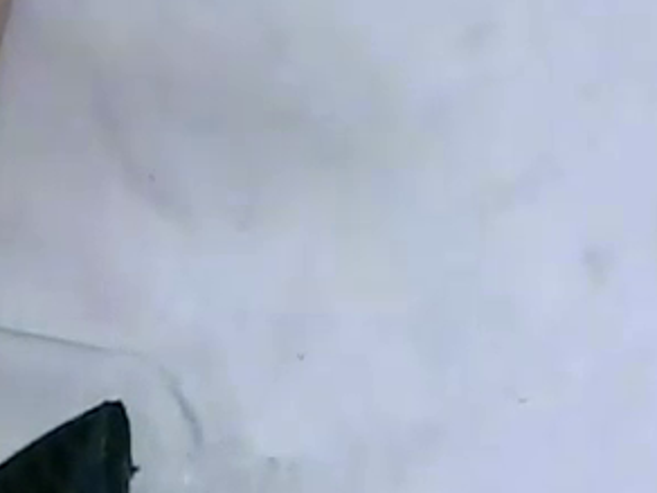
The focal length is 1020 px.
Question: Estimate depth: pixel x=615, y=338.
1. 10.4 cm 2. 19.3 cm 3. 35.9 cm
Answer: 2

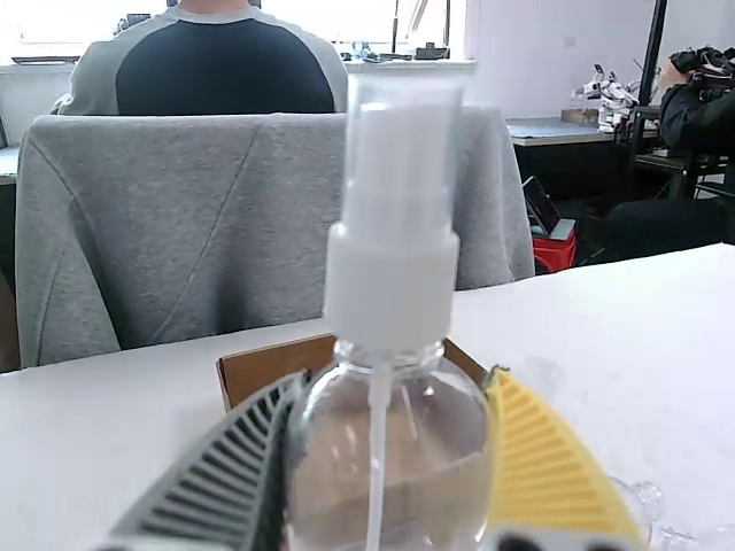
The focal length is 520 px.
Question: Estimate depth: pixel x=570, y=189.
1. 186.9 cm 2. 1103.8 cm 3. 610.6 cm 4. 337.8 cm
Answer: 1

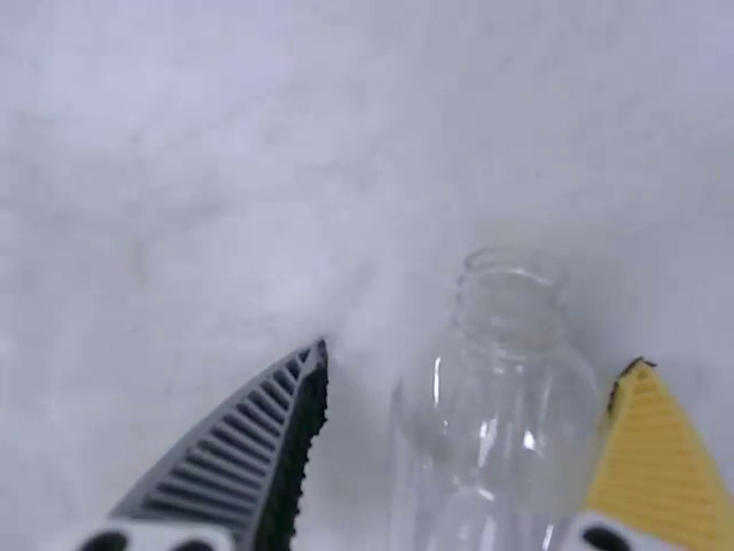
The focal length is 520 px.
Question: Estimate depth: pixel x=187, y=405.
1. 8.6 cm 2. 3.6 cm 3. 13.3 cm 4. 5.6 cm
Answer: 3

